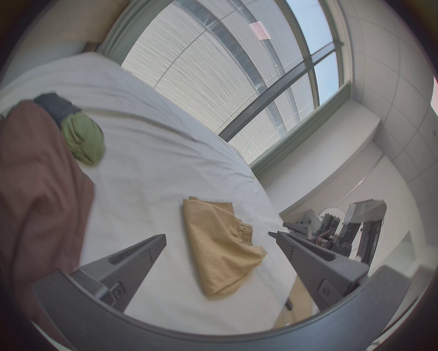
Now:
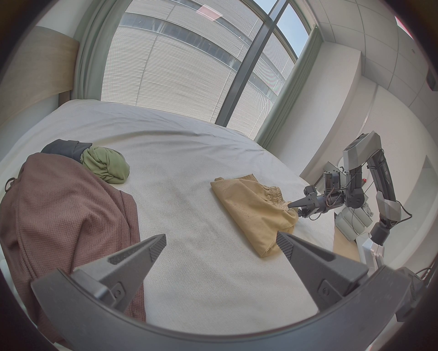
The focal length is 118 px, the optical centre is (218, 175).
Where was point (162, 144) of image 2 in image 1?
[153, 138]
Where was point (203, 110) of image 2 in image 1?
[214, 117]
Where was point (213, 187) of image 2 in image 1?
[184, 205]
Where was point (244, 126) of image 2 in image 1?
[245, 148]
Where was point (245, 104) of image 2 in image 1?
[254, 128]
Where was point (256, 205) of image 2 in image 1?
[220, 241]
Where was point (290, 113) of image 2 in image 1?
[292, 152]
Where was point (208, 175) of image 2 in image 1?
[184, 190]
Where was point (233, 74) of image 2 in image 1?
[255, 95]
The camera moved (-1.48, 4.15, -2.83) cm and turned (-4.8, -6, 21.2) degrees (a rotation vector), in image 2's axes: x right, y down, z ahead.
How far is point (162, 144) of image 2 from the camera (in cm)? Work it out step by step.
Match in image 1: (153, 138)
Lens distortion: too large to triangulate
Depth by eye ≈ 42.0 cm
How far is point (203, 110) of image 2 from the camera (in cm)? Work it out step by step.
Match in image 1: (214, 117)
Lens distortion: too large to triangulate
Depth by eye ≈ 131.3 cm
